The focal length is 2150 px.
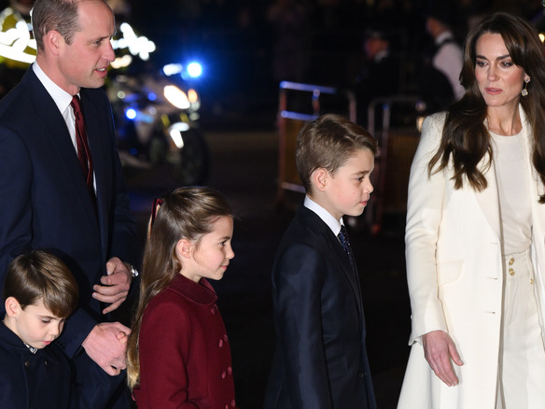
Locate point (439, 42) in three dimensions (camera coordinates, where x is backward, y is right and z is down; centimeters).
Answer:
(-2224, 173, -168)

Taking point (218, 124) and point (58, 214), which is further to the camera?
point (218, 124)

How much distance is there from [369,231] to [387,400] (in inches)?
378

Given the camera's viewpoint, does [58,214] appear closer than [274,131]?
Yes

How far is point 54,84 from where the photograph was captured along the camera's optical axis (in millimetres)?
7499

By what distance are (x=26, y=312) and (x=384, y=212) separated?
15.0m

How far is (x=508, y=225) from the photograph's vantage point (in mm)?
8293

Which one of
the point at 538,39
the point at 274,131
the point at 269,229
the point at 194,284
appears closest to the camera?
the point at 194,284

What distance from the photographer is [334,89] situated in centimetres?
2197

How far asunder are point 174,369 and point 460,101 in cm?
239

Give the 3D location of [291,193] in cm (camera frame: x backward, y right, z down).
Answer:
(-2534, 23, -13)

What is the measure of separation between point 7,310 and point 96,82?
953mm

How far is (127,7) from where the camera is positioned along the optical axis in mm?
27367

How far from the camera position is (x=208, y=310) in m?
6.92

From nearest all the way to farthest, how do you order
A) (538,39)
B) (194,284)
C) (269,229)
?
1. (194,284)
2. (538,39)
3. (269,229)

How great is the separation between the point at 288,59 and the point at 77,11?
34.2 m

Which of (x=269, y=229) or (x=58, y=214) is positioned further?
(x=269, y=229)

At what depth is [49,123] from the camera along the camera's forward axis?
289 inches

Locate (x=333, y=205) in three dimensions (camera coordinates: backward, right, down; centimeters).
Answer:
(-726, 21, 0)

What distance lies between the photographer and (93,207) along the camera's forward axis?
7.57m

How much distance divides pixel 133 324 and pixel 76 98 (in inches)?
42.2

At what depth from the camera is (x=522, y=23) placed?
325 inches

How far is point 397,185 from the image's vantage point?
2120 cm
